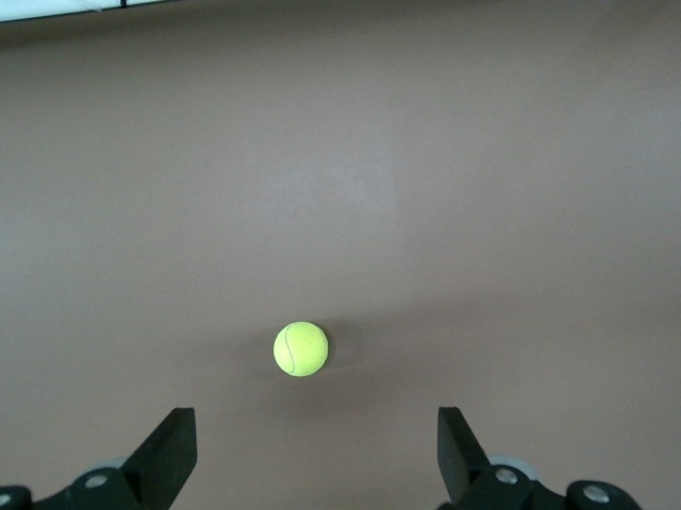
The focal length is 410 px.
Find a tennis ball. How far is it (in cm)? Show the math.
Location: (301, 345)
Opposite edges: (273, 349), (327, 349)
Span in the image = 327 - 273 = 54 px
Real span ≈ 6.4 cm
Depth = focal length * real span / span in the image = 410 * 6.4 / 54 = 48.6 cm
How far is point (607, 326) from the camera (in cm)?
54.2
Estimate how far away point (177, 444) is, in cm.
13.5
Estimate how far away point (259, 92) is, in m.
0.53
